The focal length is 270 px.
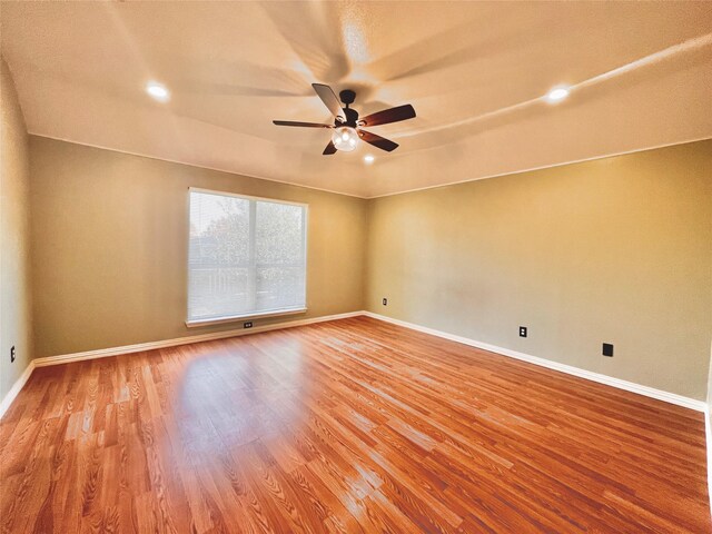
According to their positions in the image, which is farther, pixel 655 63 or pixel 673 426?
pixel 673 426

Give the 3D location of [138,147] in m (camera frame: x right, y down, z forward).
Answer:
(-2.57, -1.42, 3.25)

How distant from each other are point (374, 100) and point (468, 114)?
90 centimetres

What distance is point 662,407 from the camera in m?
2.46

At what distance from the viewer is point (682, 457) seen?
5.98 ft

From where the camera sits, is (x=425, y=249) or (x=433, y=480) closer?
(x=433, y=480)

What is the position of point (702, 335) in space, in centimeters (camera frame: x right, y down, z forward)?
(312, 62, 247)

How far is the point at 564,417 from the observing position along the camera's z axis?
2.26 meters

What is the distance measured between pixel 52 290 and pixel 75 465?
2314mm

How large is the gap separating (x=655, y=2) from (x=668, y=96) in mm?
1082

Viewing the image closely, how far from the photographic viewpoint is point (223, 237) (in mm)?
4055

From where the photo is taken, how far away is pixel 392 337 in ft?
14.1

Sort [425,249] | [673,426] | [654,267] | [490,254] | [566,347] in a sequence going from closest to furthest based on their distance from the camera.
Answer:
1. [673,426]
2. [654,267]
3. [566,347]
4. [490,254]
5. [425,249]

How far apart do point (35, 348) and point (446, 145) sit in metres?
5.07

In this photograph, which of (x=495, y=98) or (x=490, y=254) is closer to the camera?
(x=495, y=98)

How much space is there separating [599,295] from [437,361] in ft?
6.19

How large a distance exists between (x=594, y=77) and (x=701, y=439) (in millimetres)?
2742

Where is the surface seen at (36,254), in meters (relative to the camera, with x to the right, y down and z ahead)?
(-3.38, -0.14, 2.90)

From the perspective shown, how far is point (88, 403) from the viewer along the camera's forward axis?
2.30 meters

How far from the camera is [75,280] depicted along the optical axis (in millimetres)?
3098

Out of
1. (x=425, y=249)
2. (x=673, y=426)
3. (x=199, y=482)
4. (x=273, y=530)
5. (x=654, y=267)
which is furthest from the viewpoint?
(x=425, y=249)

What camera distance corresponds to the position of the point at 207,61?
1932 mm

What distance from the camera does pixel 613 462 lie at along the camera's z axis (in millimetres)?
1764
